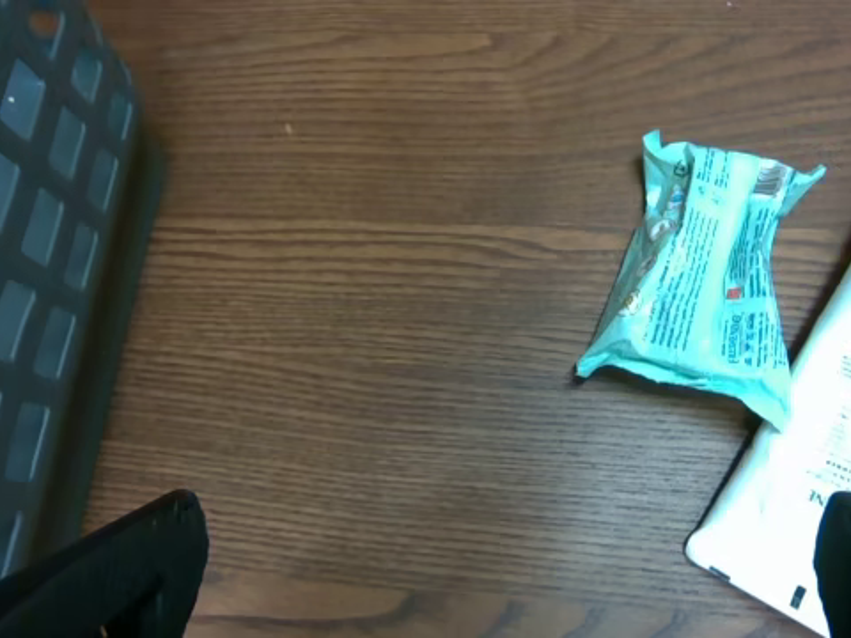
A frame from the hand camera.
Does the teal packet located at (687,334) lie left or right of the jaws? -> right
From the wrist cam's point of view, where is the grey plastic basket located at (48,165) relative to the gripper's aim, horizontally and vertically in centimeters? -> 16.2 left, 3.3 up
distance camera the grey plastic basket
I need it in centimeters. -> 20.4
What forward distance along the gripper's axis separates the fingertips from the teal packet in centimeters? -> 12.4
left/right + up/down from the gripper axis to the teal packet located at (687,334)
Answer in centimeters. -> 7.0 right, 2.8 down
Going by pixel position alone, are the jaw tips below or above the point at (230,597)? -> above
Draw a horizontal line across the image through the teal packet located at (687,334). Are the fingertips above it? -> no
